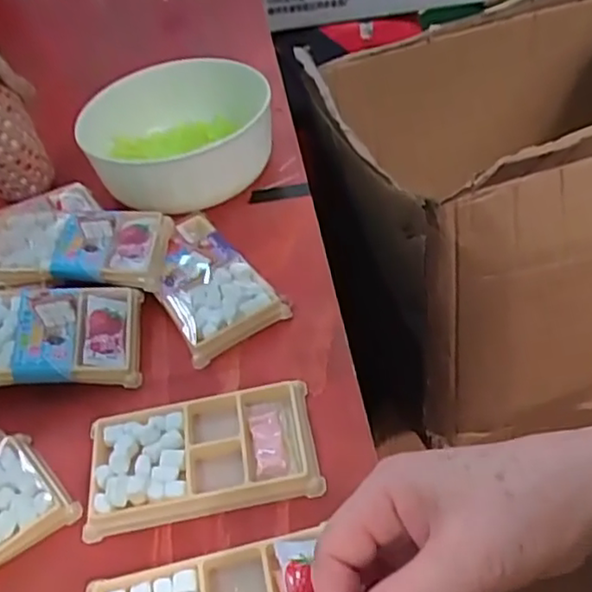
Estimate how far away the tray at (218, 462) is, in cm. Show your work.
Edge pixels: (89, 484), (313, 438)
Actual size ≈ 13.8 cm
Apparent size = √((313 − 89)² + (484 − 438)²) = 229 px
Focal length ≈ 650 px
Distance from the camera = focal length × actual size ÷ apparent size = 650 × 13.8 ÷ 229 = 39.2 cm
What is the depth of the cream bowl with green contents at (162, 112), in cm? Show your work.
Edge pixels: (74, 136), (271, 136)
Actual size ≈ 17.2 cm
Apparent size = 271 − 74 = 197 px
Distance from the camera = focal length × actual size ÷ apparent size = 650 × 17.2 ÷ 197 = 56.8 cm
